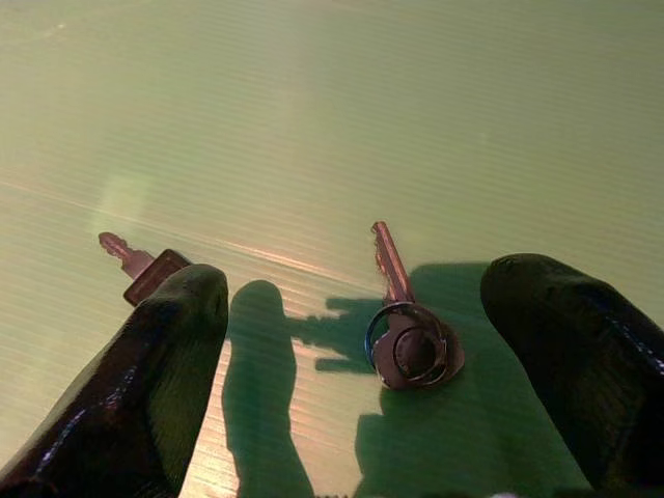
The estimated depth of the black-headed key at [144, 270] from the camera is 12.8 cm.
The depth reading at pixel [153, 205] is 14.0 cm.
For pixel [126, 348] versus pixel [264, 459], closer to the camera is pixel [126, 348].
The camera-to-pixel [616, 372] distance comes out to 6.4 cm.
